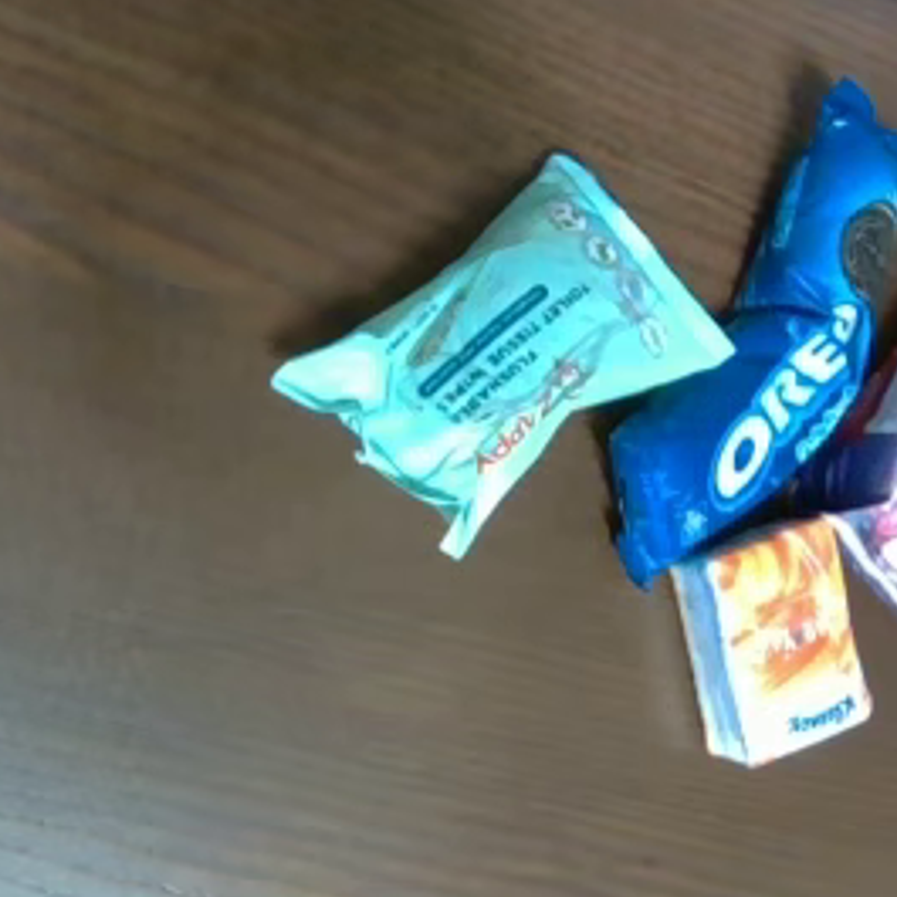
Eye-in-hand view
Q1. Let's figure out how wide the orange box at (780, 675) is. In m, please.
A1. 0.054 meters

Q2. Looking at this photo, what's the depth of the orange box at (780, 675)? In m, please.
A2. 0.363 meters

